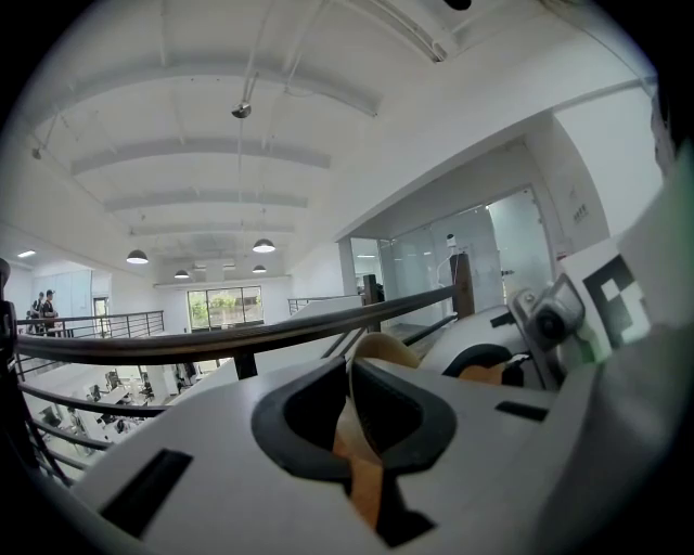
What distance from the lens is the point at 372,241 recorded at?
4.77 metres

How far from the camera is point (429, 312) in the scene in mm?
3900

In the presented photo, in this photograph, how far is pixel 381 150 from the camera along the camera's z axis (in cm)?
197.9

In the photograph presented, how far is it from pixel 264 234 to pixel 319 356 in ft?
16.52

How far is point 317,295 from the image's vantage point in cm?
501.7

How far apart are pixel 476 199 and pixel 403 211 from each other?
1.75 metres

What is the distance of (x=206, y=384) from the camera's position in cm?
133.7

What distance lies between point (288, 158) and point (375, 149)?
1787 mm

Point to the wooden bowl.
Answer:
(380,350)

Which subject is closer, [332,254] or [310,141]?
[310,141]

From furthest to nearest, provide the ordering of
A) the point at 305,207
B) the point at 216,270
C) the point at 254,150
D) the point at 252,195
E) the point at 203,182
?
1. the point at 216,270
2. the point at 305,207
3. the point at 252,195
4. the point at 203,182
5. the point at 254,150

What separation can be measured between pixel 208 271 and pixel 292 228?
370.7cm

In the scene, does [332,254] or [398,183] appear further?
[332,254]

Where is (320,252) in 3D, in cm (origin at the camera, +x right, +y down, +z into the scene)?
(-70.0, -72.0, 457.5)

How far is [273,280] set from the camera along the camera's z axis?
259.80 inches

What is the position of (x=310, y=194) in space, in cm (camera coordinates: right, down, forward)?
(-97.0, -233.8, 428.0)

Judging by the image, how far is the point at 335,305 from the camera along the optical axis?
2397 millimetres

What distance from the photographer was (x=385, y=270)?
4.68 m
